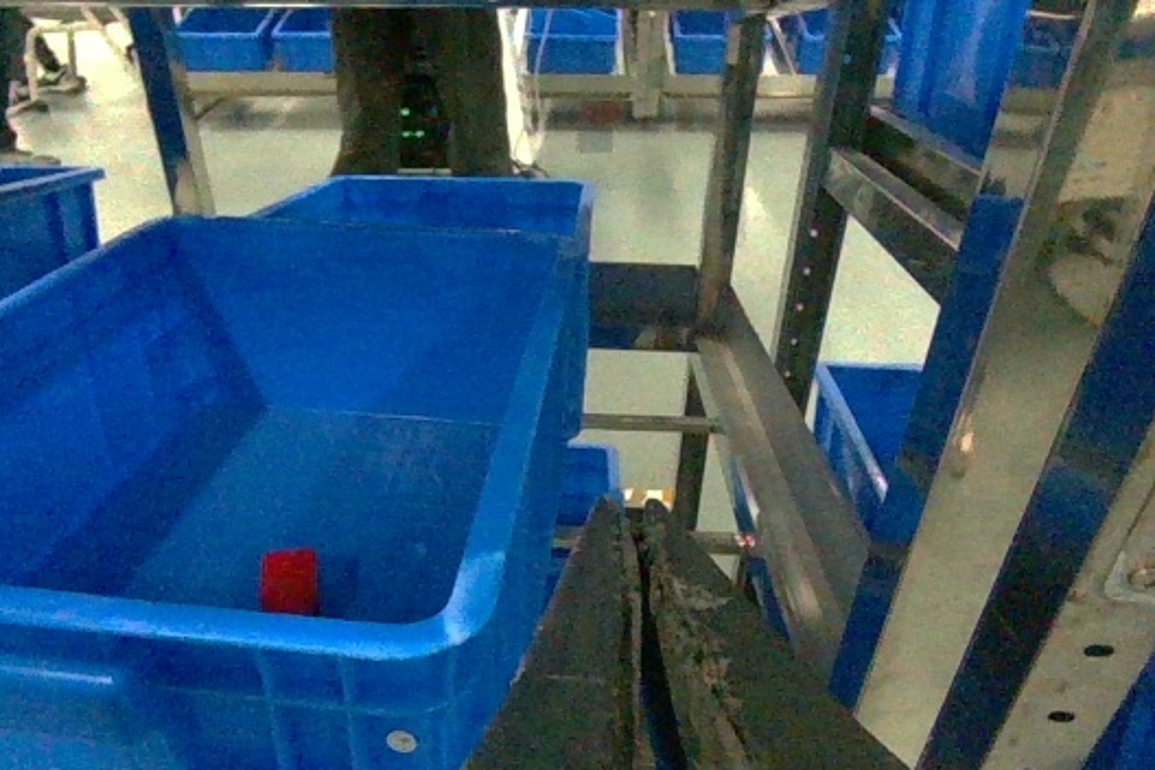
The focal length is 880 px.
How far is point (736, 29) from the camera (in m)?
0.935
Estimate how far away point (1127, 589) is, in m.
0.380
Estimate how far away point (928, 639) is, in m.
0.368
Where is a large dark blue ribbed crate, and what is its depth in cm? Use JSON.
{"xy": [138, 628], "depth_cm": 26.4}
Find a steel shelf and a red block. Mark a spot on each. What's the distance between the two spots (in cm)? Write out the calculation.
Steel shelf: pixel (1077, 519), depth ≈ 37.0 cm
Red block: pixel (287, 580), depth ≈ 49.4 cm
Gap in the image plane ≈ 37.0 cm
Depth gap = 49.4 - 37.0 = 12.4 cm
Total distance = √(gap in the image plane² + depth gap²) = √(37.0² + 12.4²) = 39.0 cm
